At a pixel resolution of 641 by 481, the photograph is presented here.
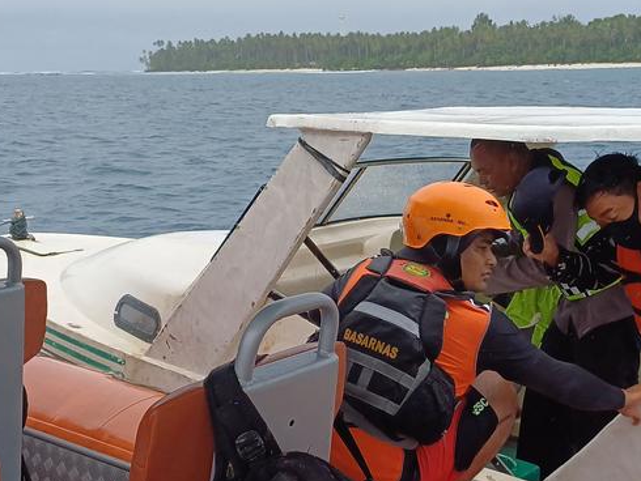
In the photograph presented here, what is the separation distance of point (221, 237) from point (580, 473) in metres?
2.65

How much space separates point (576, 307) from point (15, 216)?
12.3 feet

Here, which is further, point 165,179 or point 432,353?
point 165,179

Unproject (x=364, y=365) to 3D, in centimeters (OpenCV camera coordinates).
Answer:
(11, 30, 250)

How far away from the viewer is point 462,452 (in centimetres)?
277

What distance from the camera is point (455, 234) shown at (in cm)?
259

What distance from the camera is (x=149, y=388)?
3.70 metres

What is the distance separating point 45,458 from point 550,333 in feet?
5.95

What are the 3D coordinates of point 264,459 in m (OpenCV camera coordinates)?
(-0.10, 0.40, 1.88)

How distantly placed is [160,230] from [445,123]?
1158 centimetres

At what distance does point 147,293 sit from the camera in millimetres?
4041

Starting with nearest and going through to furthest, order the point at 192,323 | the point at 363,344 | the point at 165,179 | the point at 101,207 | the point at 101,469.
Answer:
the point at 363,344, the point at 101,469, the point at 192,323, the point at 101,207, the point at 165,179

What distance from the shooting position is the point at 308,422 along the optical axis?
2040 mm

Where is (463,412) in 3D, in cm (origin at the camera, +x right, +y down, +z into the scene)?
(39, 47, 283)

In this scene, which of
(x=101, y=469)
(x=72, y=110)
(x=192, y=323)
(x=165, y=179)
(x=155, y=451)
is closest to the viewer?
(x=155, y=451)

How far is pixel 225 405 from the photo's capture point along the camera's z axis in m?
1.87

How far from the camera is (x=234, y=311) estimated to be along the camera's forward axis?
11.1 feet

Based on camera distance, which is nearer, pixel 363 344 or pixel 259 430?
pixel 259 430

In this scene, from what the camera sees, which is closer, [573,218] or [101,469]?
[101,469]

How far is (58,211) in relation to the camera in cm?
1601

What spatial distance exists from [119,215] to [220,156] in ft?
25.5

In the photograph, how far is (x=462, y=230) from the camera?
8.46ft

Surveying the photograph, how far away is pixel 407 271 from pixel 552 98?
39.8 m
